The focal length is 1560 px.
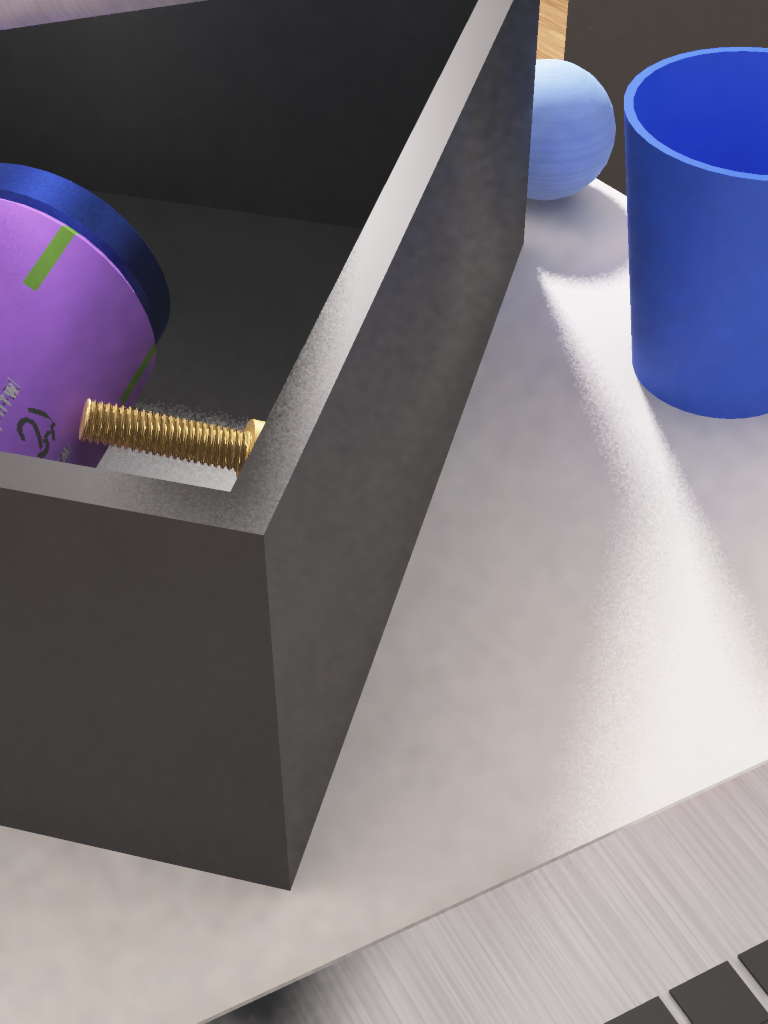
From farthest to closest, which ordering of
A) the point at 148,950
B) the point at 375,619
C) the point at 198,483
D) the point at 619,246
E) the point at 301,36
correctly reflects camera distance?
1. the point at 619,246
2. the point at 301,36
3. the point at 198,483
4. the point at 375,619
5. the point at 148,950

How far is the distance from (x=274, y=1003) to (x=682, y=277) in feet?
0.834

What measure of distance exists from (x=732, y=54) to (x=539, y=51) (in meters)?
1.981

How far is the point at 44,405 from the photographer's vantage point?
411 mm

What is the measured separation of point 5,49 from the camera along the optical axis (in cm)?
58.8

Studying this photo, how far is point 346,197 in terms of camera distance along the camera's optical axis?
59.3 centimetres

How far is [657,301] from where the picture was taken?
0.498 m

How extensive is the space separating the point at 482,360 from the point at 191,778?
0.746 ft

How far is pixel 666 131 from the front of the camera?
1.676ft

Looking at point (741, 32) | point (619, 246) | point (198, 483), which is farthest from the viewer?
point (741, 32)

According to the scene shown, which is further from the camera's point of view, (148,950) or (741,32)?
(741,32)

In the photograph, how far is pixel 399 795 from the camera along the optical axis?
40.5cm

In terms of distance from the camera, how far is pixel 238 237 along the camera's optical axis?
1.955 feet

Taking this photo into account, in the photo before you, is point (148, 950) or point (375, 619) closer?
point (148, 950)

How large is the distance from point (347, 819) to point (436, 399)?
0.134 meters

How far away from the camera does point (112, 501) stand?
0.310m

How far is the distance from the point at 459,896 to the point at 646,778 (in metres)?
0.062

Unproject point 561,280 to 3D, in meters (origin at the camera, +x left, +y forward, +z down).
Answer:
(-0.066, 0.579, -0.086)

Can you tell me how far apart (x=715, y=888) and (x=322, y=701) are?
104mm

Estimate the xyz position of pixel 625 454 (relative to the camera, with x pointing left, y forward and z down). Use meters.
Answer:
(-0.078, 0.506, -0.019)

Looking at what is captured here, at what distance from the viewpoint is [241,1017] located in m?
0.346

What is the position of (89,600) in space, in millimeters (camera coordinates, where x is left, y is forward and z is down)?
(62, 330, 19)
